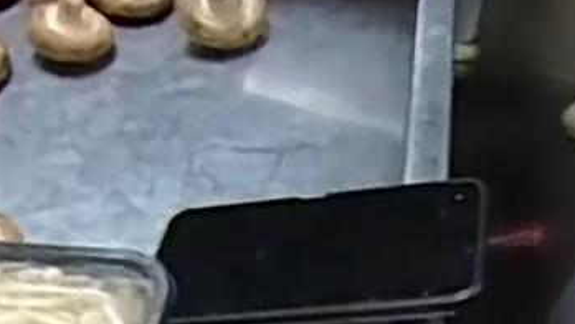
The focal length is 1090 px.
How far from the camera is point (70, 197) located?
1.936 ft

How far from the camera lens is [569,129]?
166.1 cm

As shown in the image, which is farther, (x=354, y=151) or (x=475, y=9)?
(x=475, y=9)

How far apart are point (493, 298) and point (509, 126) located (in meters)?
0.313

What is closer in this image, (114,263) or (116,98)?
(114,263)

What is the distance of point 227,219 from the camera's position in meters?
0.547

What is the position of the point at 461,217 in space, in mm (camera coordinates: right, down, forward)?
(79, 25, 497)

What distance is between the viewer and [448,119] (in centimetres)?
56.4

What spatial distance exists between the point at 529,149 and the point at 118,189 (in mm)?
1135

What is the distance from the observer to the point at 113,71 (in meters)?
0.670

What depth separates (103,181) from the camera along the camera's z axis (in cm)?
59.9

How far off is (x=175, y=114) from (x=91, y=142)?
0.050m

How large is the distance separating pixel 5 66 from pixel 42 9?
0.044 metres

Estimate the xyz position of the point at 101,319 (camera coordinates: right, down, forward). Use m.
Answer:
(-0.072, 0.061, 0.442)

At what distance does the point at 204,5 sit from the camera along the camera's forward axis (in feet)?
2.182

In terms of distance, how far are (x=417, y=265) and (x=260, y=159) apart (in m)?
0.147

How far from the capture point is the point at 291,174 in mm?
599

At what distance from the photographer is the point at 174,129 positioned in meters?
0.630

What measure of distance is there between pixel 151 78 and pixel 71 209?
0.367 ft

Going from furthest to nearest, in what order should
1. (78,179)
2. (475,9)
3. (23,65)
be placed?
(475,9) → (23,65) → (78,179)

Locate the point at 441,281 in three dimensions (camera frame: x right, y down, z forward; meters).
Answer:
(0.067, 0.052, 0.477)

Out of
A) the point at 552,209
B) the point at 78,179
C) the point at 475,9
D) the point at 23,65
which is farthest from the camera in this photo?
the point at 475,9
